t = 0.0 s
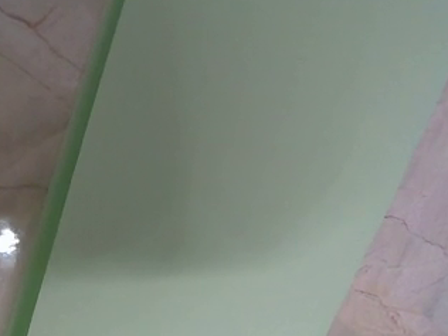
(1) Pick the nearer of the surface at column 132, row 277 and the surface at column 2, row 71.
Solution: surface at column 2, row 71
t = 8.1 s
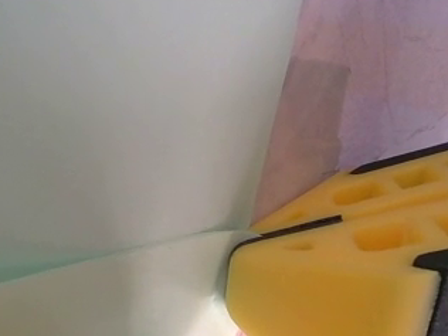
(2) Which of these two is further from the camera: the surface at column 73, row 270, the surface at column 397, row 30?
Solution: surface at column 397, row 30
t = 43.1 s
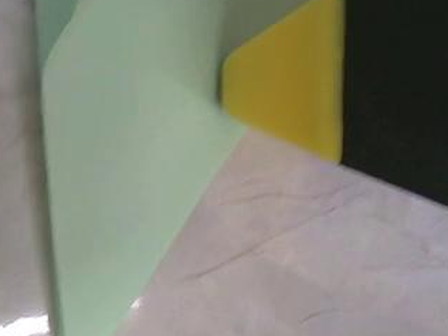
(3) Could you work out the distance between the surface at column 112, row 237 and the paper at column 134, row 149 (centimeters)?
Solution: 2.2
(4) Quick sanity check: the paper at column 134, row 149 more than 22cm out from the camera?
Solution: No.
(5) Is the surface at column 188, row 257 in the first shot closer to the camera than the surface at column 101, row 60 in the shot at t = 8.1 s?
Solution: No.
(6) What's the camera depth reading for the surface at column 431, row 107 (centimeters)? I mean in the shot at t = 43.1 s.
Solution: 11.0
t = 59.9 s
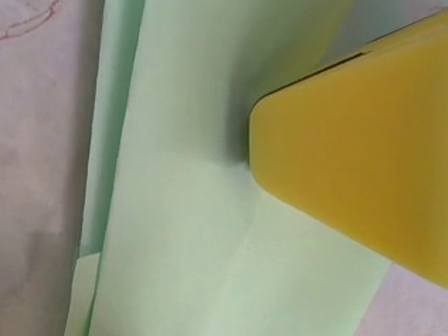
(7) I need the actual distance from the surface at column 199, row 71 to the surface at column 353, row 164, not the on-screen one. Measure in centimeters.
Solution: 3.0
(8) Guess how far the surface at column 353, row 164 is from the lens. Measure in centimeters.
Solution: 8.3
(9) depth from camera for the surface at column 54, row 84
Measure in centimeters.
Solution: 7.8
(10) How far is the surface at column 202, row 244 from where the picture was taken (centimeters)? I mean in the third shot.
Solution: 14.9
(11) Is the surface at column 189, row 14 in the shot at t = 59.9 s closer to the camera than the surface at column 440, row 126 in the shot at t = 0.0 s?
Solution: Yes.
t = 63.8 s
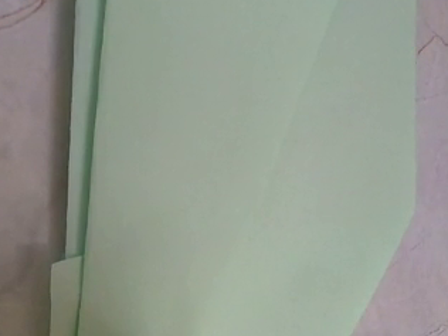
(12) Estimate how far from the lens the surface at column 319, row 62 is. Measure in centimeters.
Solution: 11.9
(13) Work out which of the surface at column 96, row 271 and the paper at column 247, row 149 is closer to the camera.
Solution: surface at column 96, row 271
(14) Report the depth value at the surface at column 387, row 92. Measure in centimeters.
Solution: 14.0
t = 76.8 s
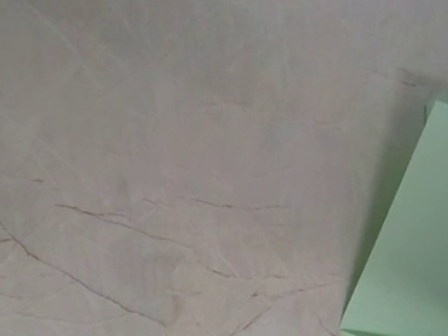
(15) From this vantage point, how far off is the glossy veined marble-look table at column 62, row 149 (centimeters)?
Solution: 15.3
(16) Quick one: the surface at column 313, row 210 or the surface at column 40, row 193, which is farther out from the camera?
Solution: surface at column 313, row 210
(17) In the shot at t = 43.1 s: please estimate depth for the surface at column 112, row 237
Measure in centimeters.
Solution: 13.0
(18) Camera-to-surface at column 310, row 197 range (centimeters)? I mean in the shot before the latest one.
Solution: 12.0
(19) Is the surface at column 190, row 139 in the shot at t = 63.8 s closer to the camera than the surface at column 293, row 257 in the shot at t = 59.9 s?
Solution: Yes.
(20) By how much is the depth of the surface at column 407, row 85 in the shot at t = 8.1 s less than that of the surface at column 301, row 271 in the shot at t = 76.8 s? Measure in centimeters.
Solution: 6.3
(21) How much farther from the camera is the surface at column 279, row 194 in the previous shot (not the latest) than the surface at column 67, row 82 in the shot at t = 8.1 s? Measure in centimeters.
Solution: 3.8
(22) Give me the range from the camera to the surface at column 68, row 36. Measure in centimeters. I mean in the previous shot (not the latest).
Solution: 7.7
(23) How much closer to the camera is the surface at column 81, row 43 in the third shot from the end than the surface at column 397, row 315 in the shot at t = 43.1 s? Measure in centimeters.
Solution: 13.7
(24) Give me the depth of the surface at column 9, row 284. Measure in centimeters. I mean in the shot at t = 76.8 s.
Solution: 14.6
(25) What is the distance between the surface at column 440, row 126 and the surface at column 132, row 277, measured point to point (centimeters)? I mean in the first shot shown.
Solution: 9.8
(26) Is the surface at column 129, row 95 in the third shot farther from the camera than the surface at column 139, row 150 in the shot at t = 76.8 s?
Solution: No.
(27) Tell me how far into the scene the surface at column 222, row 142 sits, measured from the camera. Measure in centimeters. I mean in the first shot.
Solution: 10.1
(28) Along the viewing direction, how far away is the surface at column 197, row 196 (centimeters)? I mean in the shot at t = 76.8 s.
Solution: 18.3
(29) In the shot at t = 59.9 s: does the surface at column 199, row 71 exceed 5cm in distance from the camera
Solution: Yes.
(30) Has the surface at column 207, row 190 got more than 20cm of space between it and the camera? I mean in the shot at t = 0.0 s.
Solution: No.
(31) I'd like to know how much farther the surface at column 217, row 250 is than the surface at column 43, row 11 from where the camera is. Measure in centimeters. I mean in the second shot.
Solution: 4.1
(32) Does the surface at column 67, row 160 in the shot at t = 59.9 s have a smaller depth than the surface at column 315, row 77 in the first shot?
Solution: Yes.
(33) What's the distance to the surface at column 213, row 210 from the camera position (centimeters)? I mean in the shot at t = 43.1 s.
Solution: 15.0
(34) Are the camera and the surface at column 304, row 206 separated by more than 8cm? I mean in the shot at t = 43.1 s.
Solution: Yes.
